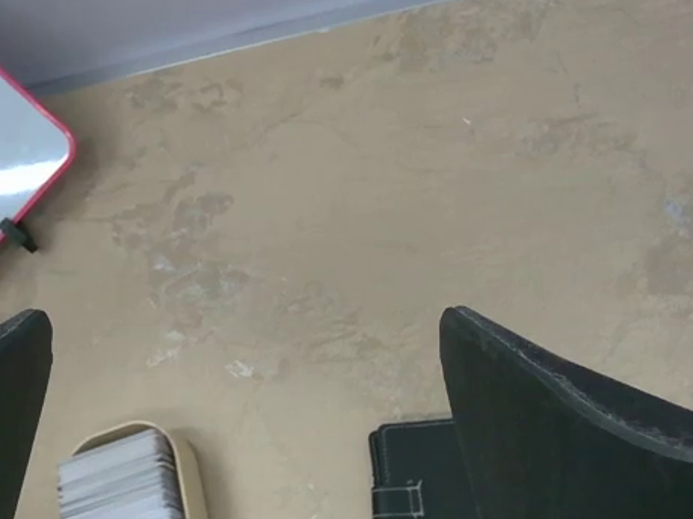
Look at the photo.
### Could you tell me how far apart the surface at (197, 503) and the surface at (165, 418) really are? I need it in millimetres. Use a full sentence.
The surface at (197, 503) and the surface at (165, 418) are 84 mm apart.

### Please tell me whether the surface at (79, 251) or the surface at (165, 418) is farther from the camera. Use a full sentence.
Depth comparison of the surface at (79, 251) and the surface at (165, 418): the farther is the surface at (79, 251).

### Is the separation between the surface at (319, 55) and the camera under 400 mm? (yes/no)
No

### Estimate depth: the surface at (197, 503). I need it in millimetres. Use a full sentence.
The surface at (197, 503) is at a depth of 468 mm.

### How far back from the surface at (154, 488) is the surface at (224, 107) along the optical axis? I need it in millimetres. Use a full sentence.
The distance from the camera to the surface at (224, 107) exceeds that to the surface at (154, 488) by 204 mm.

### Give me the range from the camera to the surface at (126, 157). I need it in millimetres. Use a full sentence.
The surface at (126, 157) appears at a camera distance of 648 mm.

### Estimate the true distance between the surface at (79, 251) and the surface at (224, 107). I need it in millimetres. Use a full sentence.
The straight-line distance between the surface at (79, 251) and the surface at (224, 107) is 202 mm.

